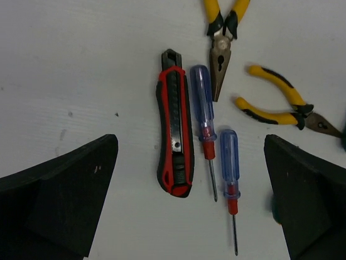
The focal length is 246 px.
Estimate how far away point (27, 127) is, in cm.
23.2
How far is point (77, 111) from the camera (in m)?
0.239
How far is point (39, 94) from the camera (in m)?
0.228
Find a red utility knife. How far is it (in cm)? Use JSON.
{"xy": [174, 128], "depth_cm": 24.8}
